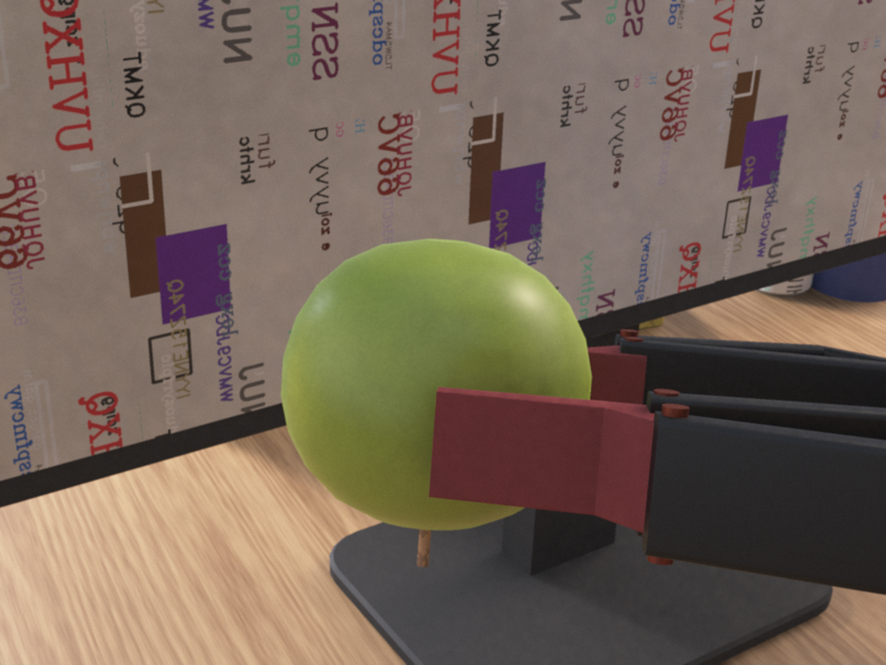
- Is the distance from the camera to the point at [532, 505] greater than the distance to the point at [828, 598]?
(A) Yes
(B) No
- B
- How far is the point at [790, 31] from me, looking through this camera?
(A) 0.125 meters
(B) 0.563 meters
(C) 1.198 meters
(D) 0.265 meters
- B
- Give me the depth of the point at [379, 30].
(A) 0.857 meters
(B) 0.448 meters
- B
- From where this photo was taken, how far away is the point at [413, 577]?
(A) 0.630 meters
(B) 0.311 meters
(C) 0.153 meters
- A
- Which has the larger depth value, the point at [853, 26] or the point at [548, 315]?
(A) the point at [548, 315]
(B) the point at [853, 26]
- B
